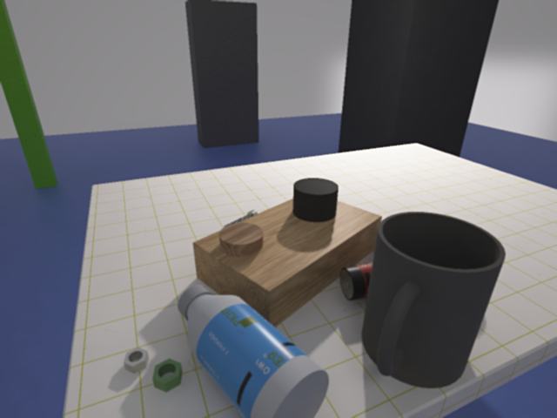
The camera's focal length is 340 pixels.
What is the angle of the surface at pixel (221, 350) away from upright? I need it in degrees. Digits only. 43
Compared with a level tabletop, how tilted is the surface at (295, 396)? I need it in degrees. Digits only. 90
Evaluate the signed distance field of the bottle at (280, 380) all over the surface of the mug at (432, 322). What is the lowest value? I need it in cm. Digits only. 3
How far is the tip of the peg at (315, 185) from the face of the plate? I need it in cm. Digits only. 4
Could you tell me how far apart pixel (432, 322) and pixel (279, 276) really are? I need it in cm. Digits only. 13
